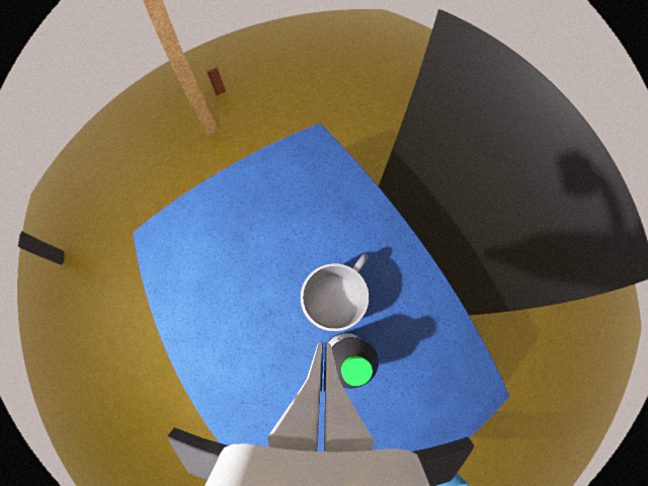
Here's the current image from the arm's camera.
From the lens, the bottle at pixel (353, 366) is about 19.8 cm away.
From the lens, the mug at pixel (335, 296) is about 34.4 cm away.
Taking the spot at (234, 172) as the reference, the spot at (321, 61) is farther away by 139.6 cm.
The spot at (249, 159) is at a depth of 43.7 cm.
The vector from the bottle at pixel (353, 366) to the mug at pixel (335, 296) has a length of 15.2 cm.
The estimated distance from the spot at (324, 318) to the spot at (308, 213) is 18.4 cm.
